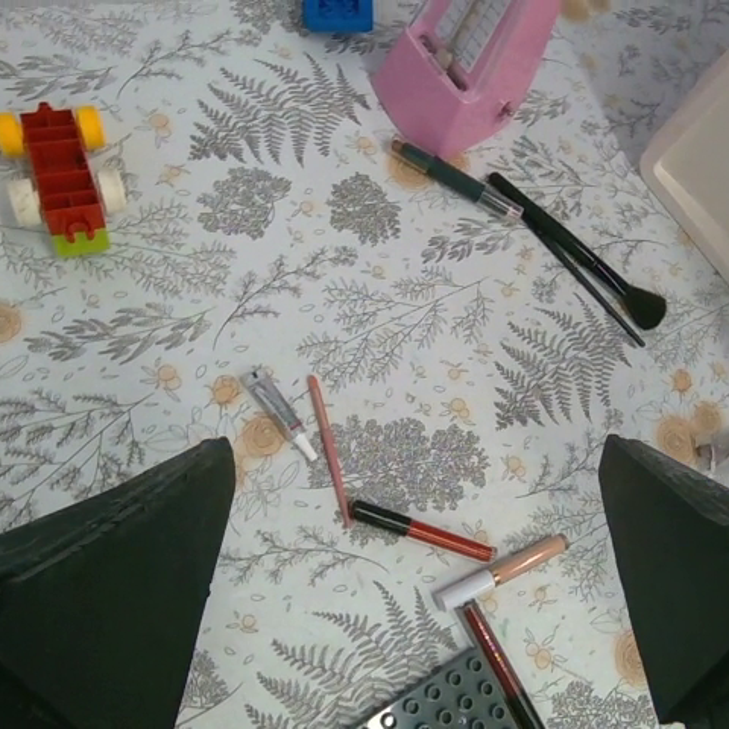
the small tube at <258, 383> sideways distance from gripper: 0.11m left
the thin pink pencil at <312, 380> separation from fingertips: 0.31m
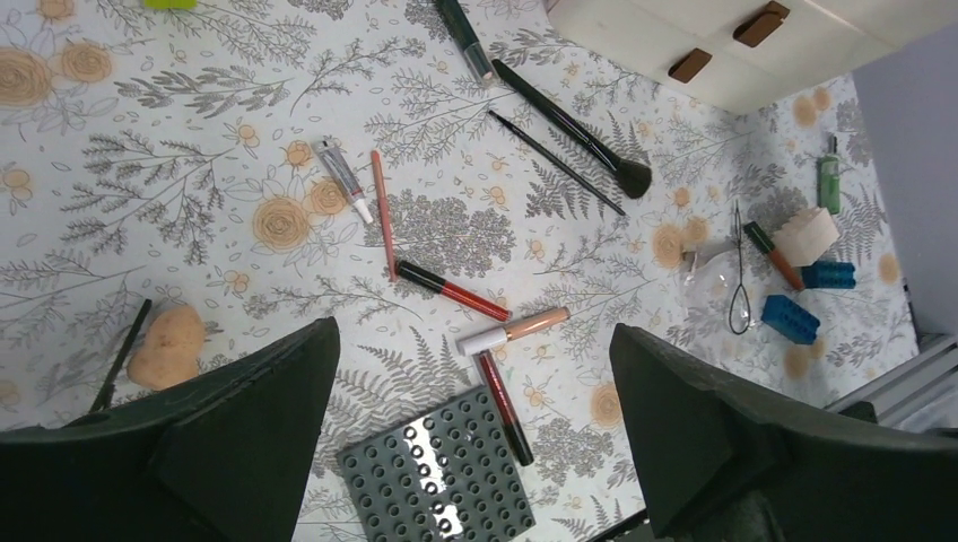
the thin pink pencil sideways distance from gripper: 0.08m left
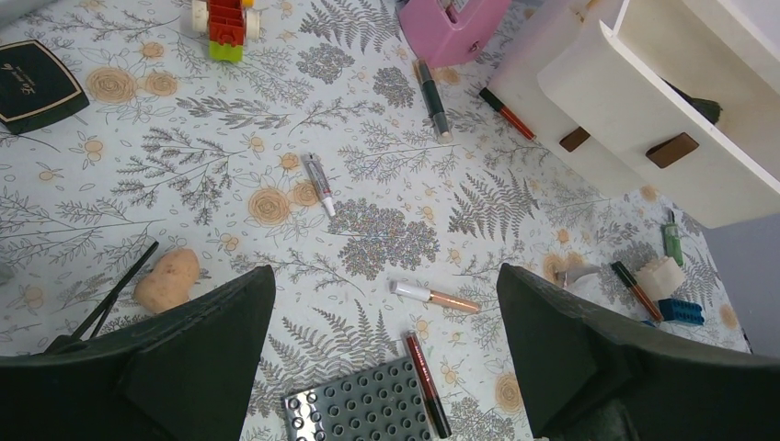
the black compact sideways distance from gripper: 0.29m left
